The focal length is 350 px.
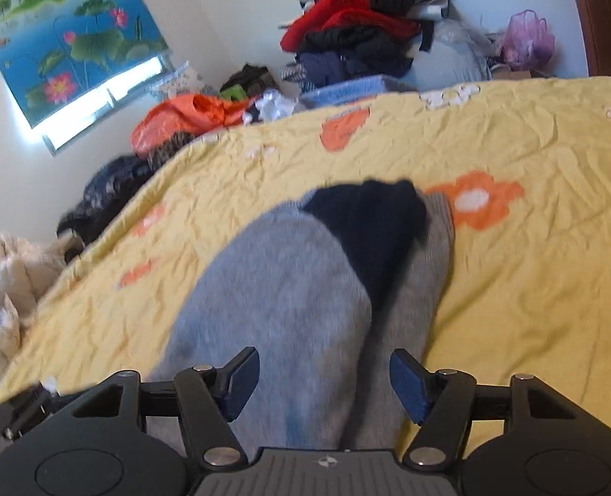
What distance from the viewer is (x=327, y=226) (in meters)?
0.280

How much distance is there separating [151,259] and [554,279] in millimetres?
495

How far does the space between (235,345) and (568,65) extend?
2289 mm

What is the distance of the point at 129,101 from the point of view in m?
2.053

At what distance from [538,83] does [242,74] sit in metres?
2.500

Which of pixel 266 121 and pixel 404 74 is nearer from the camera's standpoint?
pixel 266 121

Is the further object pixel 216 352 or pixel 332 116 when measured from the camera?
pixel 332 116

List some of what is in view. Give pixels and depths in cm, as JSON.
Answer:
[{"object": "navy panel", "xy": [372, 225], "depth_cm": 24.4}]

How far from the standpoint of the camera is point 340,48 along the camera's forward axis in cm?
142.6

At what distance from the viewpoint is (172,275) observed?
16.28 inches

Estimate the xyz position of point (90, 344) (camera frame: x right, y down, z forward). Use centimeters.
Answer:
(-28.0, 11.9, 37.8)

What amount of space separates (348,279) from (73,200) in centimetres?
219.1

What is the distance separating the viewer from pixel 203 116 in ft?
3.060

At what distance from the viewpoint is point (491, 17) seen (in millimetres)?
1507

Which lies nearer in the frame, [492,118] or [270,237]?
[270,237]

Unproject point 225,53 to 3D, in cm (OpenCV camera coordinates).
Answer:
(-70.0, -167.2, 260.5)

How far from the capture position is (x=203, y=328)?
248 mm

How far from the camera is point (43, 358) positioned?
41.6 cm
